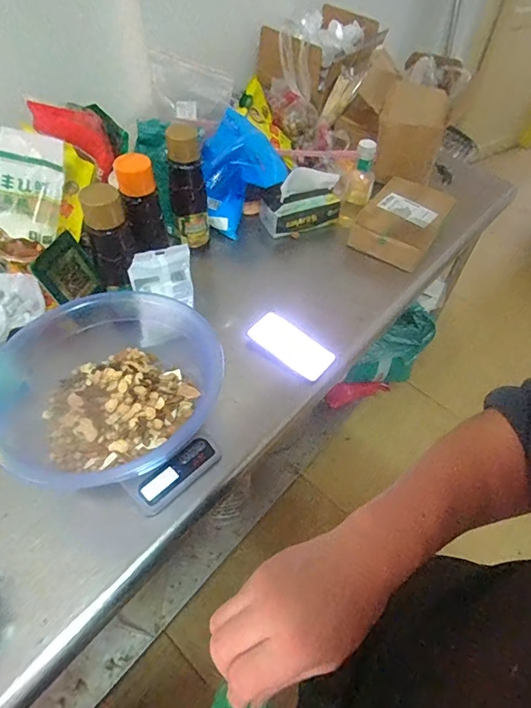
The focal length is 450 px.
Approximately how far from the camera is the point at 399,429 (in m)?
1.440

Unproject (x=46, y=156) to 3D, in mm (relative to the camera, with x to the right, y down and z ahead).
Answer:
(-365, -333, 764)

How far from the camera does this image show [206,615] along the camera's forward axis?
46.31 inches

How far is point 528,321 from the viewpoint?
1.575 m

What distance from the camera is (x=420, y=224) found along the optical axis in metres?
0.903

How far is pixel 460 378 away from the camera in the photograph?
1618mm

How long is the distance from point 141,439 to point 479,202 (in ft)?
3.329

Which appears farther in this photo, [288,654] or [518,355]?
[518,355]

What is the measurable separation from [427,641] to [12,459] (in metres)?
0.475

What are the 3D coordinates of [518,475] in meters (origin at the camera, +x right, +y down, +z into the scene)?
(0.197, 0.094, 0.338)

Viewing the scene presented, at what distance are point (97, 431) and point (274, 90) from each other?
936 mm

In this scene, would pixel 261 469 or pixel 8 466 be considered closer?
pixel 8 466

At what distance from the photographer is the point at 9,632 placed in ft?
1.813

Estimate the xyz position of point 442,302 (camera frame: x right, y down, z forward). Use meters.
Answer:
(0.542, -0.161, 1.331)

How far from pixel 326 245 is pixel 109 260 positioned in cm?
44.9

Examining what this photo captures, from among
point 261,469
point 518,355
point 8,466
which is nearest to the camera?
point 8,466

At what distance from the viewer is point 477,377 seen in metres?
1.610

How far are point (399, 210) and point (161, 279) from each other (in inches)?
20.53

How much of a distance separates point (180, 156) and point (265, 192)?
228 millimetres

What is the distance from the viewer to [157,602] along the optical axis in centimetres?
104.8

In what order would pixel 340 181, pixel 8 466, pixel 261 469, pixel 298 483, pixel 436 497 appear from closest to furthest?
pixel 436 497
pixel 8 466
pixel 340 181
pixel 261 469
pixel 298 483

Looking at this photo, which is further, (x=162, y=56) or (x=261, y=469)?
(x=261, y=469)

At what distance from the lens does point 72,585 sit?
59.2 cm
